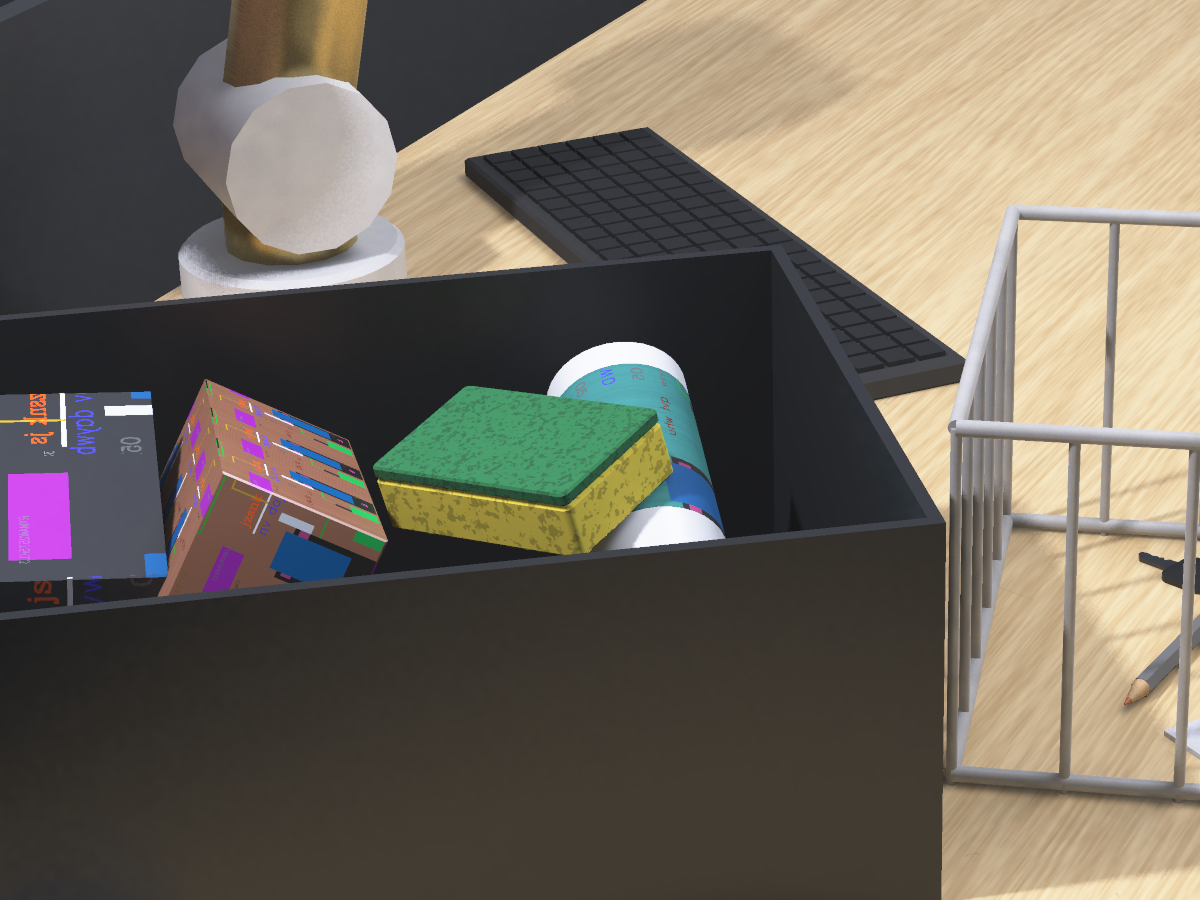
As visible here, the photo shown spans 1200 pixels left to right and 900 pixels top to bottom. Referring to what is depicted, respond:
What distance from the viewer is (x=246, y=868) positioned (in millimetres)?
1267

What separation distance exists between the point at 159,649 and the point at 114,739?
0.041 metres

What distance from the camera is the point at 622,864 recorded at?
4.247 ft

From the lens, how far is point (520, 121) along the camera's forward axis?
2213 millimetres

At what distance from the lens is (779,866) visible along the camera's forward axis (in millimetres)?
1307

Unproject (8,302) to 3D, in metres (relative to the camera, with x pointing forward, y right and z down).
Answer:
(2.134, -0.385, -0.096)

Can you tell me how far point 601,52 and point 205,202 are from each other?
30.1cm

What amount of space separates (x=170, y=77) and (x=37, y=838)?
1.087 metres

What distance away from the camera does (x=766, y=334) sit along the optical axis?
1535 millimetres

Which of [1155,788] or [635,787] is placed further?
[1155,788]

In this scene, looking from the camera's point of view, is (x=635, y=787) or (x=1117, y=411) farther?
(x=1117, y=411)

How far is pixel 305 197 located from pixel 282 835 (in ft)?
2.180

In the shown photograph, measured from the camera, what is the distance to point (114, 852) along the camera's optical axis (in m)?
1.255

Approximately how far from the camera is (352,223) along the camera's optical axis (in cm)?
187.7

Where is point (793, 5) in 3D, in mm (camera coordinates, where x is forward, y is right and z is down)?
(2429, 143, -329)

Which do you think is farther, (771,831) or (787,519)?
(787,519)

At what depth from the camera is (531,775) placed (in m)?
1.271
